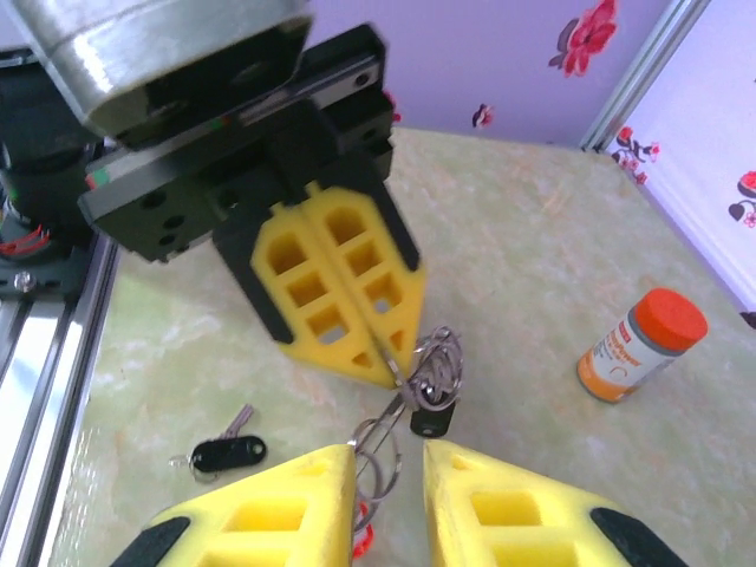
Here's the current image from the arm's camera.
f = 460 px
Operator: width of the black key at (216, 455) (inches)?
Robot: 0.8 in
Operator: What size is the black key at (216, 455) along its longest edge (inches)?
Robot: 1.9 in
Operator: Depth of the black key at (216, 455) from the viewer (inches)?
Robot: 12.0 in
